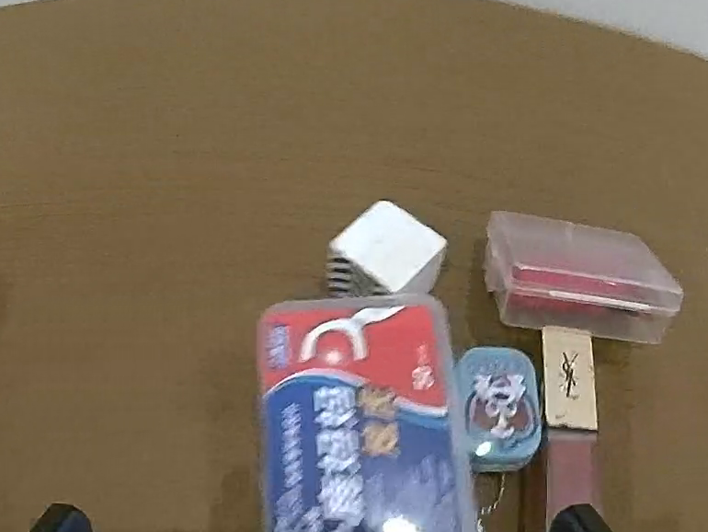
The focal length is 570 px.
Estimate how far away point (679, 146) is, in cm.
25.5
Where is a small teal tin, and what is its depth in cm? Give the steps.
Position in the image: (496, 404)
Edges: (494, 346), (508, 472)
Size in the image = √((508 − 494)² + (472 − 346)²) = 127 px
True size ≈ 3.9 cm
Depth = focal length × true size ÷ size in the image = 570 × 3.9 ÷ 127 = 17.5 cm
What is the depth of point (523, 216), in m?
0.197
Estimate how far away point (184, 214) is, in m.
0.219
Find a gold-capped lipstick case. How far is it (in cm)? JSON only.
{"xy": [570, 408], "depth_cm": 17.0}
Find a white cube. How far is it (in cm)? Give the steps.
Position in the image: (389, 248)
Edges: (328, 249), (446, 246)
Size in the image = √((446 − 328)² + (249 − 246)²) = 118 px
True size ≈ 3.8 cm
Depth = focal length × true size ÷ size in the image = 570 × 3.8 ÷ 118 = 18.4 cm
